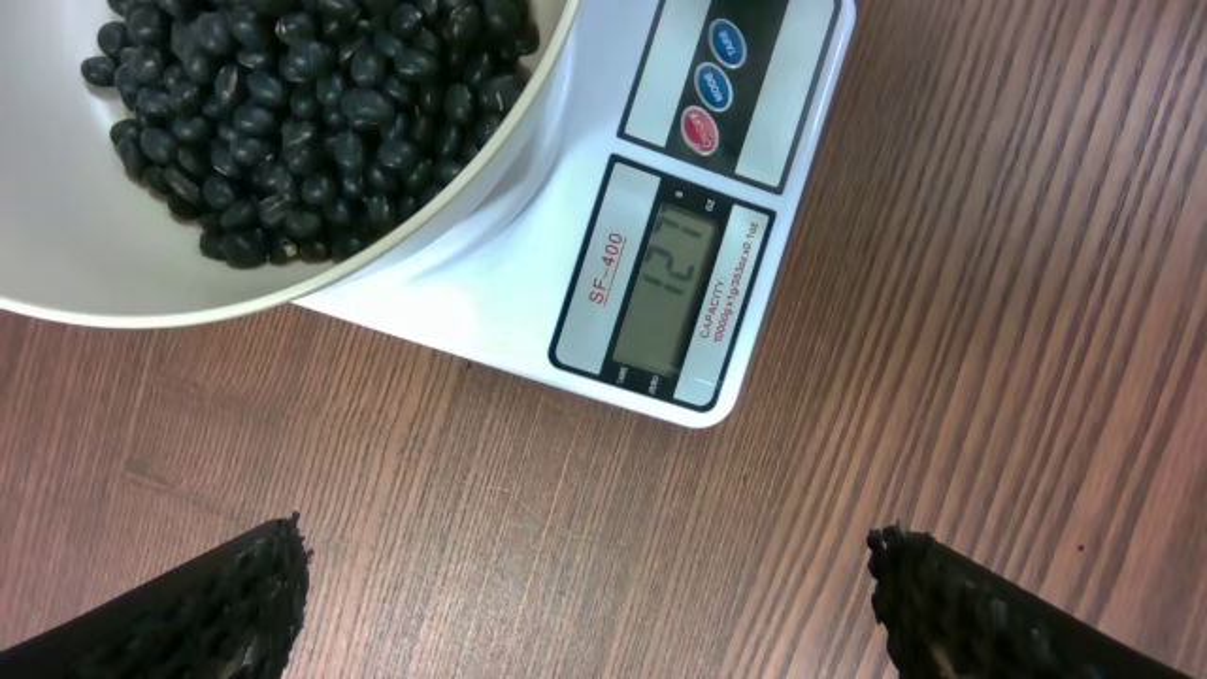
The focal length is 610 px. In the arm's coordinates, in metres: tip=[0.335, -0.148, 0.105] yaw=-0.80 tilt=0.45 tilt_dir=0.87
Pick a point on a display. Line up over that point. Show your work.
Display: at (664, 300)
Where the gripper would land: (619, 437)
Gap right in the image ≈ 0.014 m
Gap up in the image ≈ 0.045 m
Image right, in the arm's axes = (cos(yaw), sin(yaw)) = (cos(-0.80), sin(-0.80)) = (0.697, -0.717)
Image up, in the arm's axes = (-sin(yaw), cos(yaw)) = (0.717, 0.697)
Move = gap right * image right + gap up * image up = 0.014 * (0.697, -0.717) + 0.045 * (0.717, 0.697) = (0.042, 0.021) m
Target = tip + move = (0.335, -0.148) + (0.042, 0.021) = (0.377, -0.127) m
Distance to move = sqrt(0.042^2 + 0.021^2) = 0.047 m
Lined up before moving (within 0.02 m)? 0.047 >= 0.02, so no
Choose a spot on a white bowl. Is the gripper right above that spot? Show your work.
White bowl: at (106, 266)
Where the gripper would land: (619, 437)
Gap right in the image ≈ -0.114 m
Gap up in the image ≈ 0.048 m
Image right, in the arm's axes = (cos(yaw), sin(yaw)) = (cos(-0.80), sin(-0.80)) = (0.697, -0.717)
Image up, in the arm's axes = (-sin(yaw), cos(yaw)) = (0.717, 0.697)
Move = gap right * image right + gap up * image up = -0.114 * (0.697, -0.717) + 0.048 * (0.717, 0.697) = (-0.045, 0.115) m
Target = tip + move = (0.335, -0.148) + (-0.045, 0.115) = (0.290, -0.033) m
Distance to move = sqrt((-0.045)^2 + 0.115^2) = 0.123 m
Lined up (within 0.02 m)? 0.123 >= 0.02, so no
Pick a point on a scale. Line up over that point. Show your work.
Scale: at (593, 289)
Where the gripper would land: (619, 437)
Gap right in the image ≈ -0.008 m
Gap up in the image ≈ 0.048 m
Image right, in the arm's axes = (cos(yaw), sin(yaw)) = (cos(-0.80), sin(-0.80)) = (0.697, -0.717)
Image up, in the arm's axes = (-sin(yaw), cos(yaw)) = (0.717, 0.697)
Move = gap right * image right + gap up * image up = -0.008 * (0.697, -0.717) + 0.048 * (0.717, 0.697) = (0.029, 0.039) m
Target = tip + move = (0.335, -0.148) + (0.029, 0.039) = (0.364, -0.109) m
Distance to move = sqrt(0.029^2 + 0.039^2) = 0.049 m
Lined up before moving (within 0.02 m)? 0.049 >= 0.02, so no
